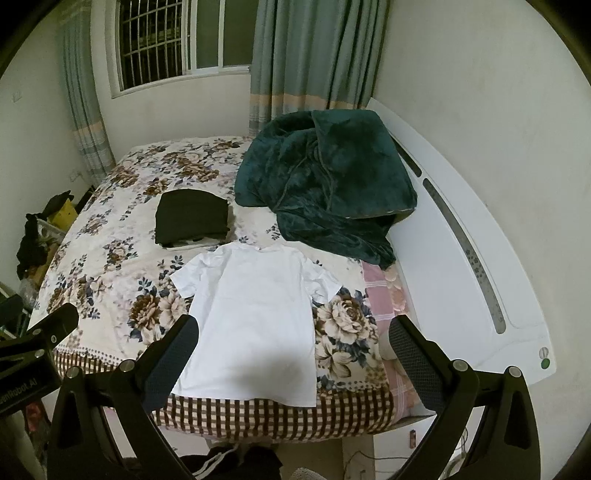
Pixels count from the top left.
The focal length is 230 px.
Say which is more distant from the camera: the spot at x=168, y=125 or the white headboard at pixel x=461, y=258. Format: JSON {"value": "spot at x=168, y=125"}
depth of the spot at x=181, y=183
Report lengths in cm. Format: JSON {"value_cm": 105.7}
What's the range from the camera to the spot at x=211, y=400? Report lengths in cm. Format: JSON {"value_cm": 50.8}
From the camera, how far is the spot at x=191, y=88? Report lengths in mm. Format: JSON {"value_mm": 1350}
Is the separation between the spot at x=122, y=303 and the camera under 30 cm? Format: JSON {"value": false}
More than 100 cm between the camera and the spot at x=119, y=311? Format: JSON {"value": false}
